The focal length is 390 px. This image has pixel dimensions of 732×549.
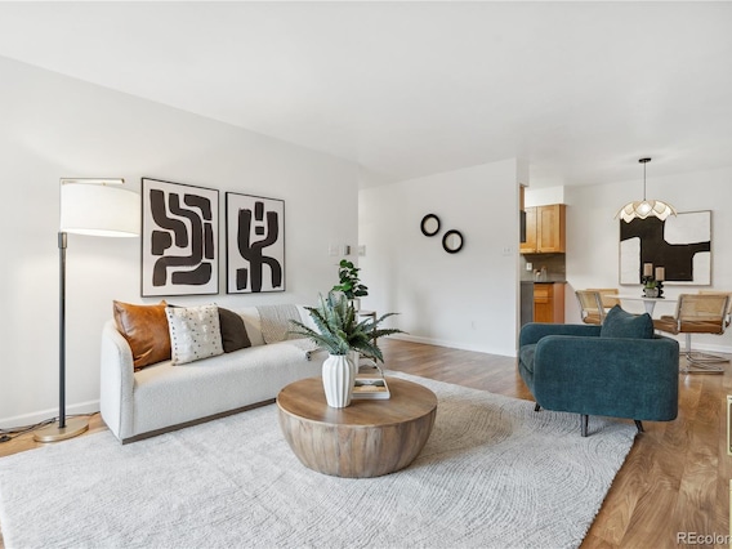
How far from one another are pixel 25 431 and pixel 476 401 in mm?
3278

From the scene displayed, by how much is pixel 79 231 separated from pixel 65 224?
11 centimetres

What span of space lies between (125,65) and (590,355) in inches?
145

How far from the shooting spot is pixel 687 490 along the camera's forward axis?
1986mm

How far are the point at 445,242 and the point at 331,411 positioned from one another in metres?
4.10

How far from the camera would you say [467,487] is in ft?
6.29

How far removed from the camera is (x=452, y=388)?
3.58 m

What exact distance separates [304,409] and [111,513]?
0.94 meters

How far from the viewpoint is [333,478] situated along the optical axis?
1957 mm

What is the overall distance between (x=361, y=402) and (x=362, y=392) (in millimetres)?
67

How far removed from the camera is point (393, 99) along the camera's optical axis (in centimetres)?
334

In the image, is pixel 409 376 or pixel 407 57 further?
pixel 409 376

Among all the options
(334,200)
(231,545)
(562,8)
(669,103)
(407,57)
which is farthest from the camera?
(334,200)

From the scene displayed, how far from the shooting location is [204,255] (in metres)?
3.56

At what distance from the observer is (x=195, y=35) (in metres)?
2.39

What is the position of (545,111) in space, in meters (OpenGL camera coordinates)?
(1.61, 1.47, -3.60)

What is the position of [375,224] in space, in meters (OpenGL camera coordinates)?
(0.15, 0.85, -6.70)

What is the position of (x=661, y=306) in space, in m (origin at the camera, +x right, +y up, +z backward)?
(4.36, -0.47, -5.99)

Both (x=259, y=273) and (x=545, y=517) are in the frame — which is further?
(x=259, y=273)

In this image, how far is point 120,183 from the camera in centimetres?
284

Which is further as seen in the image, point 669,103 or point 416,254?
point 416,254

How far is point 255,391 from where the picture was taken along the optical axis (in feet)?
9.68

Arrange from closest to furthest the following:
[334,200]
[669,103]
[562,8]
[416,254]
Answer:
1. [562,8]
2. [669,103]
3. [334,200]
4. [416,254]
